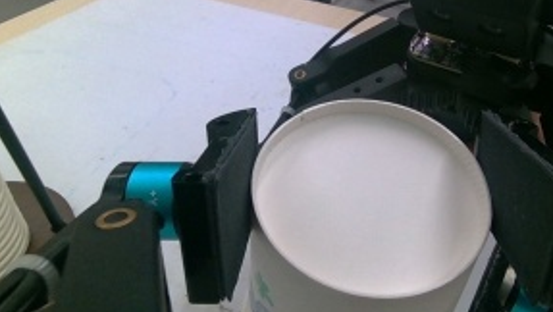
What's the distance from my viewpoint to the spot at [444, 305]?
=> 7.8 cm from the camera.
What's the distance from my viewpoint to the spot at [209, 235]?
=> 7.9 cm from the camera.
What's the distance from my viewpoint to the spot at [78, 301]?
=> 5.8 cm from the camera.
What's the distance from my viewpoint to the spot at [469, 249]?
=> 7.6 cm from the camera.
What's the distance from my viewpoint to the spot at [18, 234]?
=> 25.1 cm from the camera.
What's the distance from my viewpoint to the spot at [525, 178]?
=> 7.8 cm from the camera.
